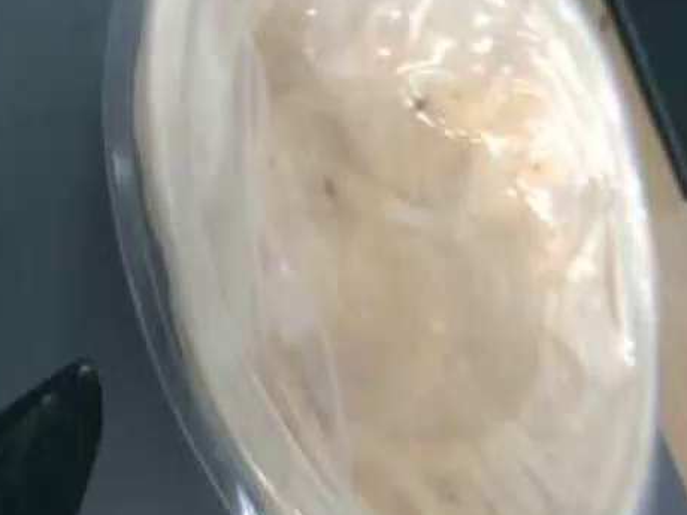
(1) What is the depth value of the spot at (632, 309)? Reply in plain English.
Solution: 24.7cm, roughly.
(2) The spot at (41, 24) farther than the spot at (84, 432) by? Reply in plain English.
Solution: The spot at (41, 24) is 4.9cm farther back.
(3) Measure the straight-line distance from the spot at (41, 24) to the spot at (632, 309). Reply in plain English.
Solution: Around 19.3cm, point to point.
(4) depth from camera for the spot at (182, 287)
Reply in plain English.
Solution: Somewhere near 10.9cm.
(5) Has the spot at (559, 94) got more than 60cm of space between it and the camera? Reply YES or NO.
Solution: NO
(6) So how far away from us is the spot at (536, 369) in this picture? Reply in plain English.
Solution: Its depth is about 23.2cm.
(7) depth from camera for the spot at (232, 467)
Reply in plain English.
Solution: 11.4cm from the camera.
